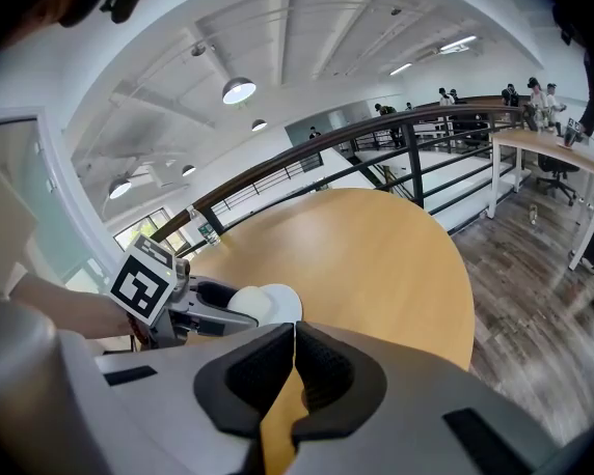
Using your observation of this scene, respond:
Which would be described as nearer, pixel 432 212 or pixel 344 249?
pixel 344 249

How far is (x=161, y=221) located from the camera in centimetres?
509.2

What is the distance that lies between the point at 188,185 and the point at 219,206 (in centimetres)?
170.0

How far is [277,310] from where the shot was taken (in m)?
0.243

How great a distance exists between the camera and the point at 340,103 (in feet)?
16.901

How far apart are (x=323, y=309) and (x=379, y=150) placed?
6.417m

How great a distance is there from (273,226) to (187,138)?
6.677 m

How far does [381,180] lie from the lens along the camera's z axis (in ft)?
16.524

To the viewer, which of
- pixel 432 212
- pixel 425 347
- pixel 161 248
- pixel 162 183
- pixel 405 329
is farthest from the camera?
pixel 162 183

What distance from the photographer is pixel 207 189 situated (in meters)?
5.793

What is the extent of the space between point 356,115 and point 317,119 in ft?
5.850

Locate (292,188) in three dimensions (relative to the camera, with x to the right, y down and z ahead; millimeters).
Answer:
(-177, -1862, 5776)

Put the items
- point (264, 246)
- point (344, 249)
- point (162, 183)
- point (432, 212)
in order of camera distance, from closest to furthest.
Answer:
1. point (344, 249)
2. point (264, 246)
3. point (432, 212)
4. point (162, 183)

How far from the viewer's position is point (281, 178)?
5805mm

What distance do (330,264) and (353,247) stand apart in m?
0.062

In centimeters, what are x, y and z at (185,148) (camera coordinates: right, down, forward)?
(-426.0, -343.0, 483.2)

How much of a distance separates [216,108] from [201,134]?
1174 mm

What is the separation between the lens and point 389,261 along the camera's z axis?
24.1 centimetres

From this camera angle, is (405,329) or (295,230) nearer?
(405,329)

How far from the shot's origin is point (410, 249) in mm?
240

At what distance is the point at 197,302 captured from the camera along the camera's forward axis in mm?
173

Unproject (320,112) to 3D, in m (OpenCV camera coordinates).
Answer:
(0.916, -4.974, 5.277)

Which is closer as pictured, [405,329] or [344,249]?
[405,329]
